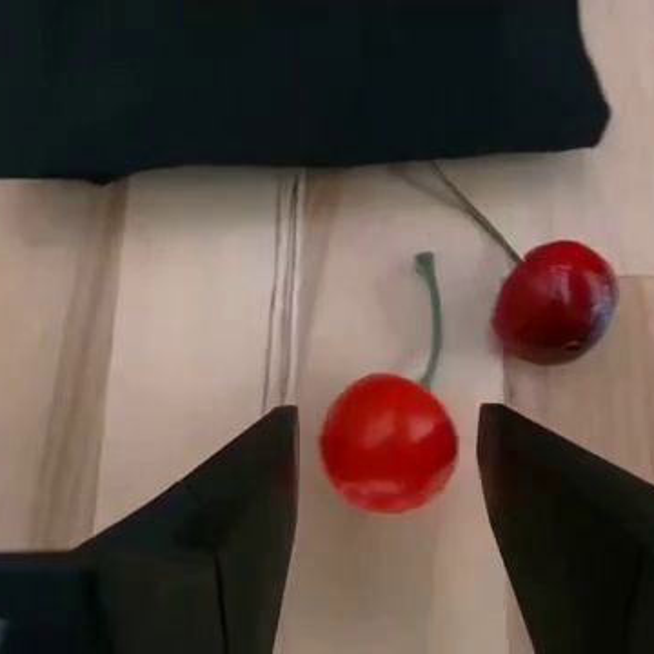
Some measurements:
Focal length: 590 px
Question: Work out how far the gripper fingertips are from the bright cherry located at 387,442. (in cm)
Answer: Estimated at 0.7 cm.

